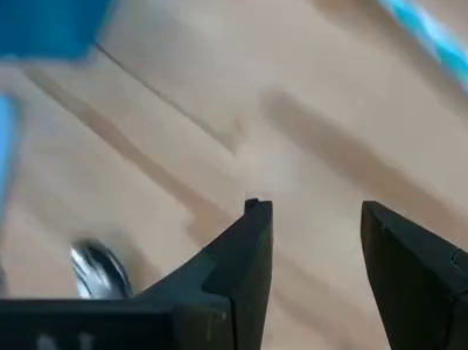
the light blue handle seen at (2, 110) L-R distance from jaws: Left 8.1in
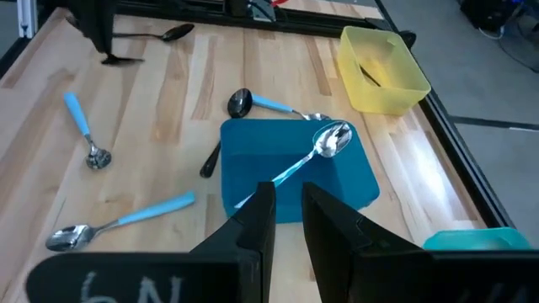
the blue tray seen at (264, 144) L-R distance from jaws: Left 0.6in
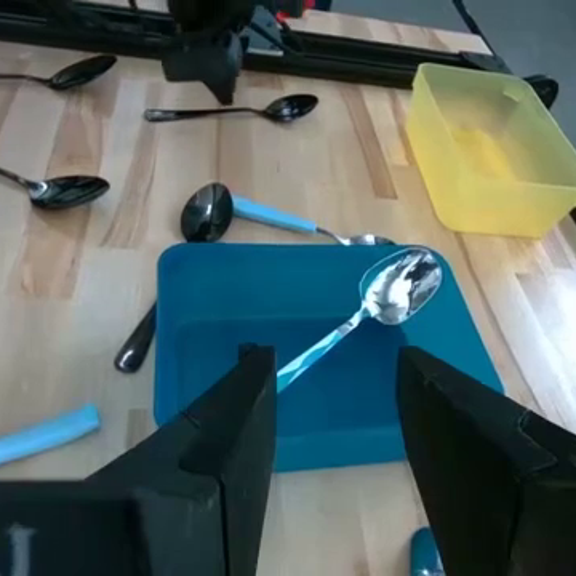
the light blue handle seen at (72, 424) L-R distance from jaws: Left 5.3in
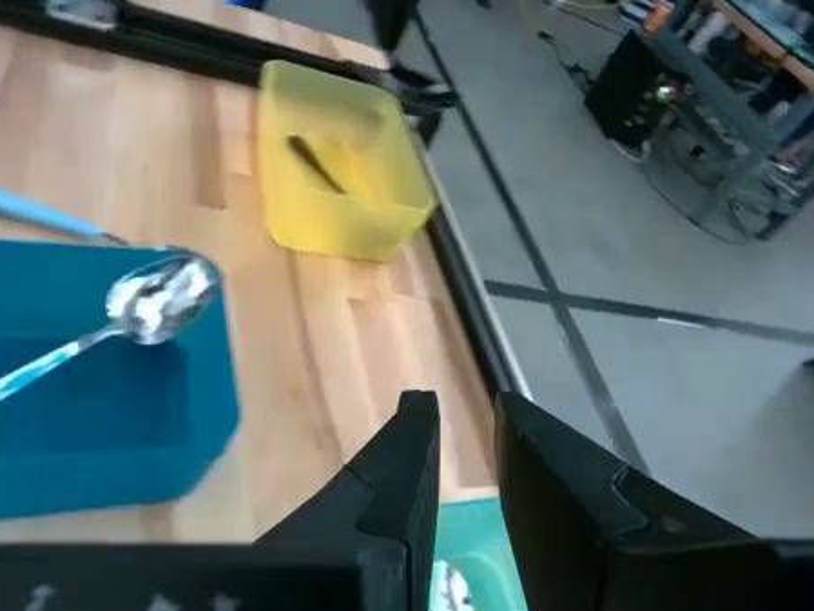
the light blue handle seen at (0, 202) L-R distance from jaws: Left 11.1in
